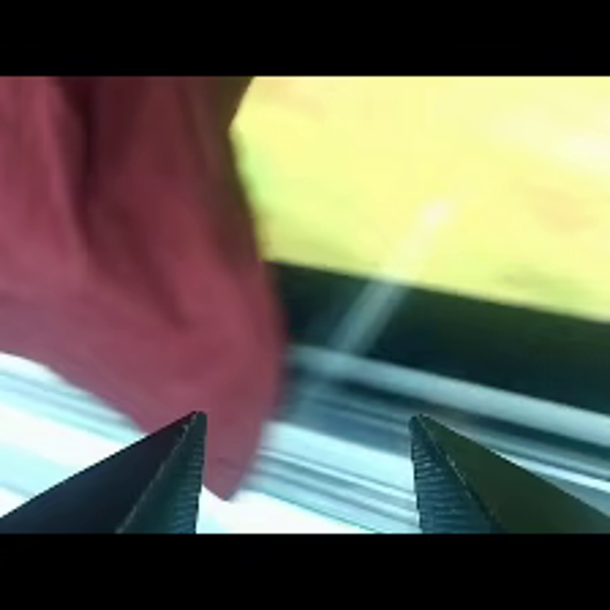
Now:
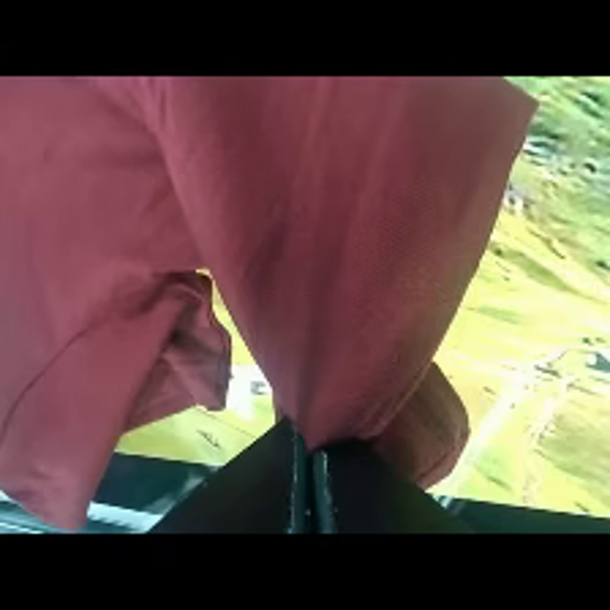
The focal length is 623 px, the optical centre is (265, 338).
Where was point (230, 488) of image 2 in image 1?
on the gripper
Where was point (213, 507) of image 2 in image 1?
on the gripper
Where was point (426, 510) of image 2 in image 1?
on the gripper
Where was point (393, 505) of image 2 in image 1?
on the gripper
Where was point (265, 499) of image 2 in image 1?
on the gripper
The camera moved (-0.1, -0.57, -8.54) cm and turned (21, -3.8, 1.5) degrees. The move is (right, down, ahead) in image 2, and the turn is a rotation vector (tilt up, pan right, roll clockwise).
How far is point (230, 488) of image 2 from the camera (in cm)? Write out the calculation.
Match in image 1: it moves with the camera, so can't triangulate
Depth ≈ 11.8 cm
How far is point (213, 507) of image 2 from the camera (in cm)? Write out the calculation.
Match in image 1: it moves with the camera, so can't triangulate
Depth ≈ 10.9 cm
